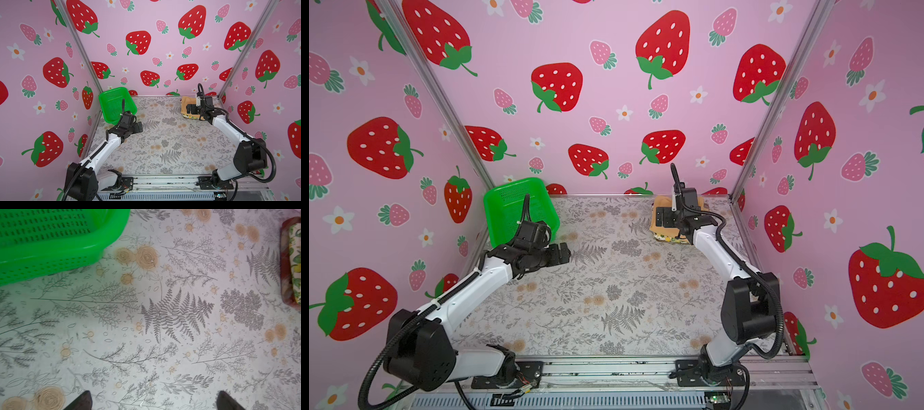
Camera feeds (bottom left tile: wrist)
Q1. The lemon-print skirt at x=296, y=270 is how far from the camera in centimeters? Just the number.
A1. 30.0

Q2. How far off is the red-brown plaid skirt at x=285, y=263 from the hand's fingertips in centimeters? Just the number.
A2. 44.7

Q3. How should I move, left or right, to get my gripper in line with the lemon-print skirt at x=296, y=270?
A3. right

